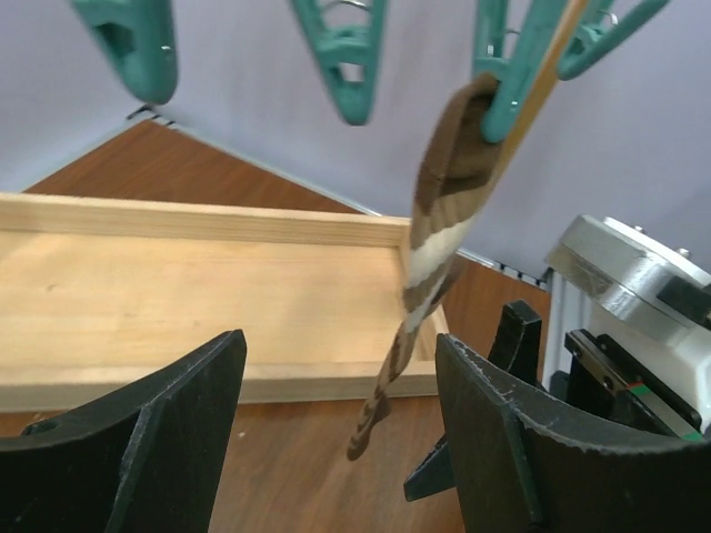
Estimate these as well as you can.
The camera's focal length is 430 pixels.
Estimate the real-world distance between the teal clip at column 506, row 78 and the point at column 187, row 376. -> 13.5 centimetres
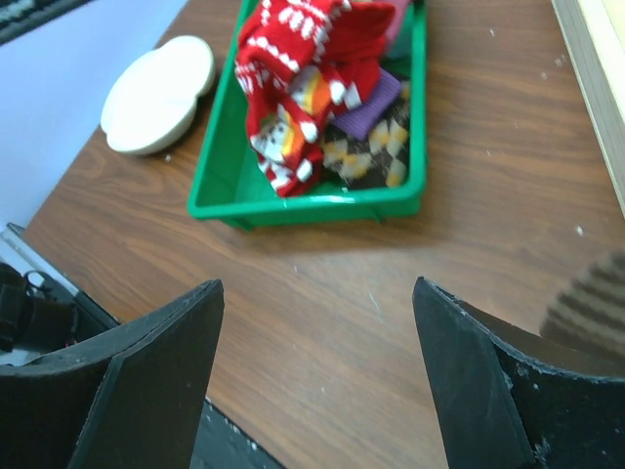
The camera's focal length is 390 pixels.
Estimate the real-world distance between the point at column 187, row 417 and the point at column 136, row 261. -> 43.8 centimetres
